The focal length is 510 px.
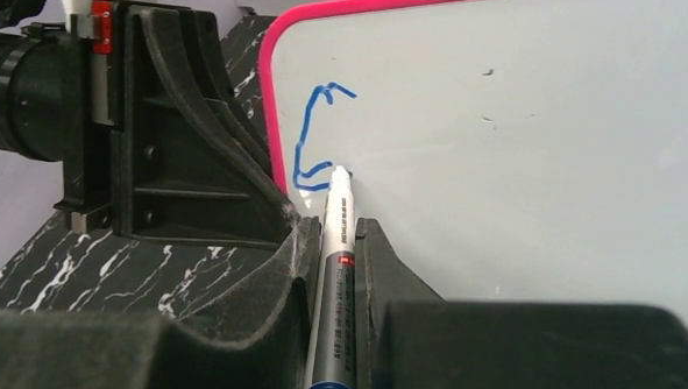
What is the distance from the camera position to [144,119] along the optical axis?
0.210 metres

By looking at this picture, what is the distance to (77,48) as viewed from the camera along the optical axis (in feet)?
0.634

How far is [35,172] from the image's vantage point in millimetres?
639

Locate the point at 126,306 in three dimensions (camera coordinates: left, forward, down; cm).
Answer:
(20.2, 48.1, 10.4)

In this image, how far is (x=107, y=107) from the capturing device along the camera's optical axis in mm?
203

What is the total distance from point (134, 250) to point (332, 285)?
1.532 ft

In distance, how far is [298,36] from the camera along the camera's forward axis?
0.656 feet

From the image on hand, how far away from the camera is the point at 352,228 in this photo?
15.1 centimetres

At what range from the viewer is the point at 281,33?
0.203 m

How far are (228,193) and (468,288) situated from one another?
109mm

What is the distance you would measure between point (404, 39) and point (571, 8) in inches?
2.25

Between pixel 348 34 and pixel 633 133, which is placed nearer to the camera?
pixel 633 133

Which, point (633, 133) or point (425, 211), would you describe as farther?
point (425, 211)

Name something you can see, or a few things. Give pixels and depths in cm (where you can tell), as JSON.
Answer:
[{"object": "slim white marker pen", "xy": [334, 288]}, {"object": "large flat white whiteboard", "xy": [593, 177], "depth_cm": 16.8}]

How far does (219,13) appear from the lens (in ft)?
2.631

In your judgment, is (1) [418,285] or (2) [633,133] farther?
(2) [633,133]

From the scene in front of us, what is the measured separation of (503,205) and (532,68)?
51 mm

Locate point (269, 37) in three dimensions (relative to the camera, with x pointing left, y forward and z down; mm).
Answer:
(30, 205, -64)
